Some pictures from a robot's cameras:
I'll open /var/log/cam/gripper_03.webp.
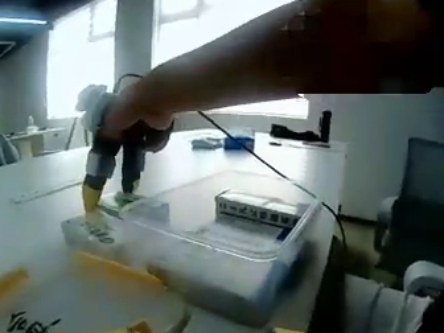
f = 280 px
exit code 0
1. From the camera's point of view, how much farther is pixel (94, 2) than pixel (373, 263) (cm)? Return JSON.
{"answer_cm": 161}
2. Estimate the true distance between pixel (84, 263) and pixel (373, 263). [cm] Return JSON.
{"answer_cm": 185}
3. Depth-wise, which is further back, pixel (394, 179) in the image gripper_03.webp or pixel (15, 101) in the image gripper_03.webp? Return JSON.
{"answer": "pixel (15, 101) in the image gripper_03.webp"}
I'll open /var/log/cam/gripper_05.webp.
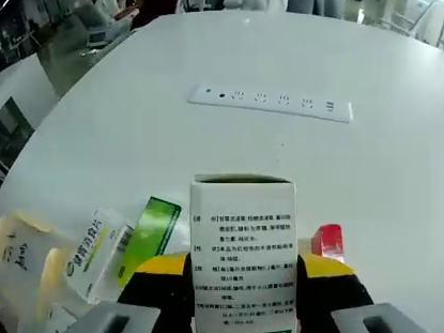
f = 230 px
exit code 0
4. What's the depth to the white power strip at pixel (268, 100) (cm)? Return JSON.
{"answer_cm": 39}
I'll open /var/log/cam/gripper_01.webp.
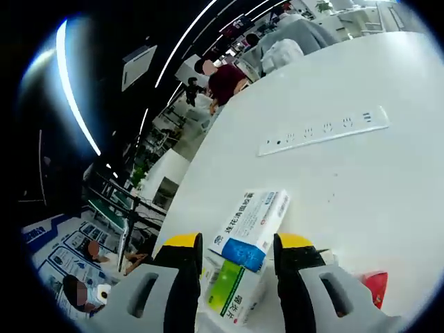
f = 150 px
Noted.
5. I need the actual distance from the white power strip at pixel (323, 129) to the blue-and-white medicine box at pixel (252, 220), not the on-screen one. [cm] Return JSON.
{"answer_cm": 21}
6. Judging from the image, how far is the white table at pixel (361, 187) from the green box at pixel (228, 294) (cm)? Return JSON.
{"answer_cm": 24}
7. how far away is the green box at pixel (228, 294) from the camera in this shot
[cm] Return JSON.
{"answer_cm": 16}
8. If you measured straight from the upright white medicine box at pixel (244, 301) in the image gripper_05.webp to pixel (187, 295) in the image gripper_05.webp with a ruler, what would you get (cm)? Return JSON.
{"answer_cm": 3}
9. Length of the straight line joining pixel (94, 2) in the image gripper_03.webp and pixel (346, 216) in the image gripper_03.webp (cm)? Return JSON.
{"answer_cm": 414}
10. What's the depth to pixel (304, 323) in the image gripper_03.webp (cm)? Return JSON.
{"answer_cm": 21}
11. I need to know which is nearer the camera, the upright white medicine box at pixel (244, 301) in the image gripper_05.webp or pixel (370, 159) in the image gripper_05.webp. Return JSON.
{"answer": "upright white medicine box at pixel (244, 301) in the image gripper_05.webp"}
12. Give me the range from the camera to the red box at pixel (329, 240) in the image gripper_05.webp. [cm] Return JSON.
{"answer_cm": 20}
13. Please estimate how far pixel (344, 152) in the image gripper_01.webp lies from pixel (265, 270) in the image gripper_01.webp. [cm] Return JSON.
{"answer_cm": 21}
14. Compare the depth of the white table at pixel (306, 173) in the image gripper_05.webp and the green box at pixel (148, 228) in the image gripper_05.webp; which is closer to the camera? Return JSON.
{"answer": "green box"}
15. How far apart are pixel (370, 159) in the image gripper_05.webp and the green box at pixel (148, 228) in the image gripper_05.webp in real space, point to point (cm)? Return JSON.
{"answer_cm": 32}
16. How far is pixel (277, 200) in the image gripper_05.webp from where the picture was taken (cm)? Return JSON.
{"answer_cm": 10}
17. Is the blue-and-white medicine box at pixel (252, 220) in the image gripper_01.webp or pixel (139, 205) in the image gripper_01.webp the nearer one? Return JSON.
{"answer": "blue-and-white medicine box at pixel (252, 220) in the image gripper_01.webp"}
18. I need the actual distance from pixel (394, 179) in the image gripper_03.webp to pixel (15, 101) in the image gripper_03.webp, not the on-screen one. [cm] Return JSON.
{"answer_cm": 604}
